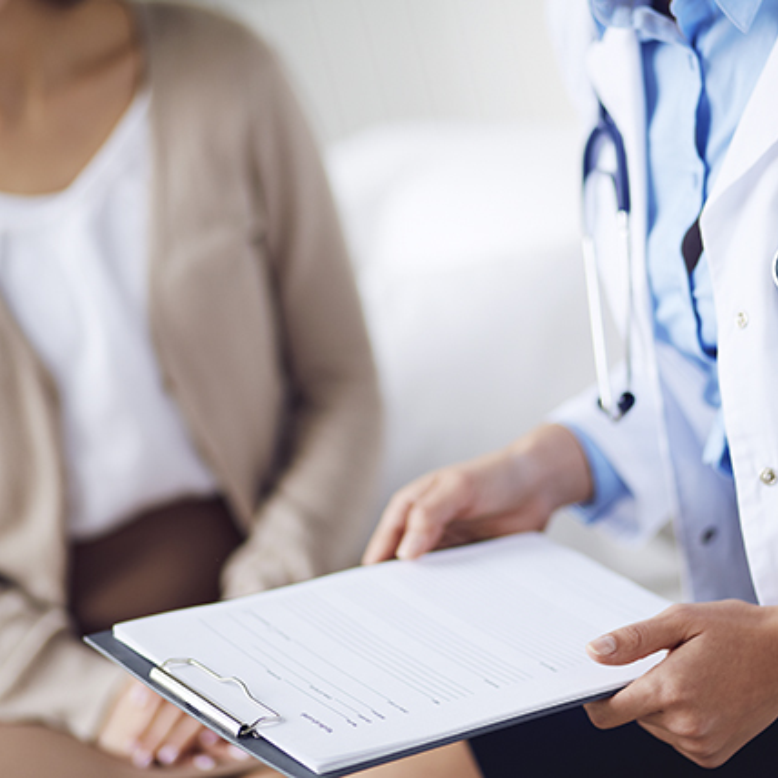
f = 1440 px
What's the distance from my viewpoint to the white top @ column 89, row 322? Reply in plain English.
The camera is 4.4 feet from the white top @ column 89, row 322.

